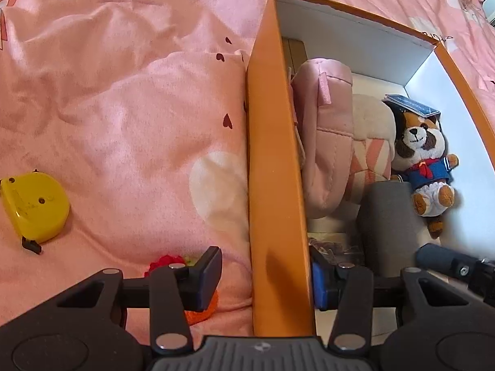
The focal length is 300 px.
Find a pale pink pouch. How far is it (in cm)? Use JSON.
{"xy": [322, 83], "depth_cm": 20.6}
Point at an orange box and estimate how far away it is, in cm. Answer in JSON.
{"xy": [390, 57], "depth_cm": 32.5}
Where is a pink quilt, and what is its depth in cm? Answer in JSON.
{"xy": [94, 40], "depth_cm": 25.0}
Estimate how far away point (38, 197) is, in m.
0.18
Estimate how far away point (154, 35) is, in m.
0.29
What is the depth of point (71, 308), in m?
0.06
